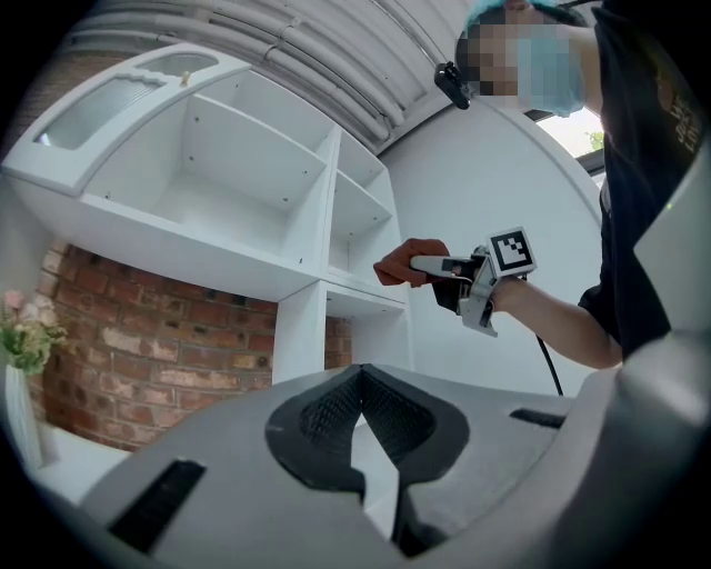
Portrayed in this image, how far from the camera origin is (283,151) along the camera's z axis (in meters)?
0.34

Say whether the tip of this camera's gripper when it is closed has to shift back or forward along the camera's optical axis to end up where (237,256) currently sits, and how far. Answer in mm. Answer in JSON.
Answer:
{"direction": "forward", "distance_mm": 96}

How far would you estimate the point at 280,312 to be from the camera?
403 millimetres

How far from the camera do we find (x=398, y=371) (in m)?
0.10

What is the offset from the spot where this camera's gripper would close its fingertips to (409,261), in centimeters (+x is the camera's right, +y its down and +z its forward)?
(8.6, -9.2, 18.3)

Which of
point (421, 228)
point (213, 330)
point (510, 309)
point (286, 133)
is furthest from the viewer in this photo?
point (421, 228)

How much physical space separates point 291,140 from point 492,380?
3.228ft

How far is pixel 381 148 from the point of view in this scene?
1125mm

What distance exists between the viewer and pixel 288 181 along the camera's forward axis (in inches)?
17.02

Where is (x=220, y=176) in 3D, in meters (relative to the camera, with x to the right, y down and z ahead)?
(-0.411, -0.323, 0.370)

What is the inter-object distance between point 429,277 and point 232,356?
1.727ft

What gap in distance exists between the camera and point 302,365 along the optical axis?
268 millimetres

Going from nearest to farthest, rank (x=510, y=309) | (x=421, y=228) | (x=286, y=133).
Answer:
(x=510, y=309)
(x=286, y=133)
(x=421, y=228)

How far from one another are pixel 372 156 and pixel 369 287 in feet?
2.08

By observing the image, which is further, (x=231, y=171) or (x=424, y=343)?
(x=424, y=343)

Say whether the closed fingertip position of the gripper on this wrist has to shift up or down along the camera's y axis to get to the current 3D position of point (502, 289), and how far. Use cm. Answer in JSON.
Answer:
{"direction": "up", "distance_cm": 4.4}

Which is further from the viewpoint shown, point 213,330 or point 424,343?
point 424,343

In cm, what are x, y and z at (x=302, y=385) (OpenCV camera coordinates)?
(-2.9, 5.4, 7.9)

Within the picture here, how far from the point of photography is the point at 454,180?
779 mm

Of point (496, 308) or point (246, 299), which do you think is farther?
point (246, 299)

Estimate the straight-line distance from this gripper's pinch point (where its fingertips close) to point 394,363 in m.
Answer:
0.38

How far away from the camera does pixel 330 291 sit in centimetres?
29.8

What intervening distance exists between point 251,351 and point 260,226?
1.261ft

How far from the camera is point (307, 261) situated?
0.32m

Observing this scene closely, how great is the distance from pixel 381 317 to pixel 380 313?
17 mm

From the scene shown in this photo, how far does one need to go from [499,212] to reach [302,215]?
2.646ft

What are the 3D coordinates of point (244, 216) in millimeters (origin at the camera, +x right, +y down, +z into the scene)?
(-347, -208, 443)
